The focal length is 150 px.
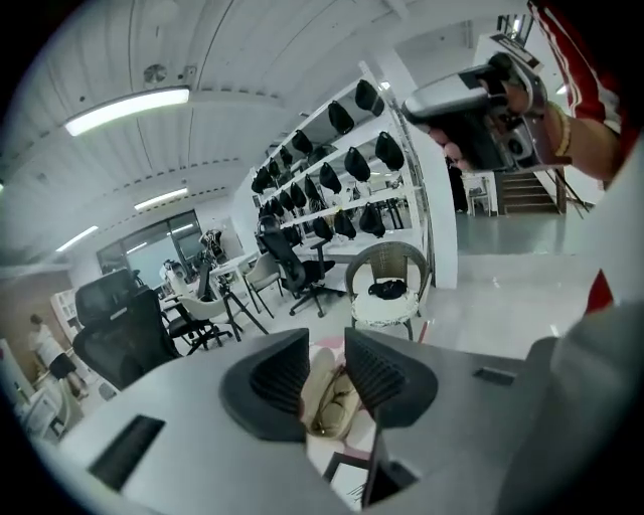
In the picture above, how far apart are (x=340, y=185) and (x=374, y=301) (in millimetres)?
927

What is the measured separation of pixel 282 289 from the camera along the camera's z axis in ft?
8.294

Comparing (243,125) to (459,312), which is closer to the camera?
(459,312)

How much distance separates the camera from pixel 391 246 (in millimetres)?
1041

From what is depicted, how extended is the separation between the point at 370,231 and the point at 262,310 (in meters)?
1.829

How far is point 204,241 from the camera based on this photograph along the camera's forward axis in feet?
10.981

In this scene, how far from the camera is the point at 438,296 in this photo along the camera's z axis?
1251mm

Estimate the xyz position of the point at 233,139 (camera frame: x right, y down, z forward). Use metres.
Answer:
(-1.671, -2.132, 2.110)

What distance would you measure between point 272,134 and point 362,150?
2.207 meters

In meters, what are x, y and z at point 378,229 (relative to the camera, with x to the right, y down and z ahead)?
(0.382, -0.187, 1.047)

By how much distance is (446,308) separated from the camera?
1081 mm

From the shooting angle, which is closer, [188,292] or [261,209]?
[261,209]

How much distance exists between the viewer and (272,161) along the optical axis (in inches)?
60.30

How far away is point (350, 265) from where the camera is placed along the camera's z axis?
1.121 meters

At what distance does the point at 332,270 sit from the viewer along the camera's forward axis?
2248 millimetres

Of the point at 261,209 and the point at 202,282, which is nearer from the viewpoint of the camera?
the point at 202,282

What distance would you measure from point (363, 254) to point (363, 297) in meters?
0.323

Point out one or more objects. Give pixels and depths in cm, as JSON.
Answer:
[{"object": "case", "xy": [319, 385], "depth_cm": 24.3}]
